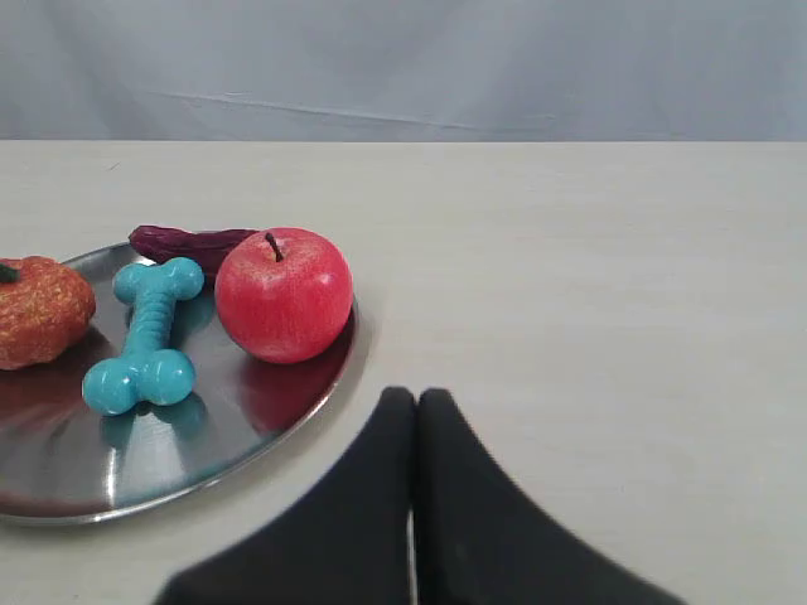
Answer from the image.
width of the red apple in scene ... 81 millimeters
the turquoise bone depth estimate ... 378 millimeters
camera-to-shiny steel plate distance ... 331 millimeters
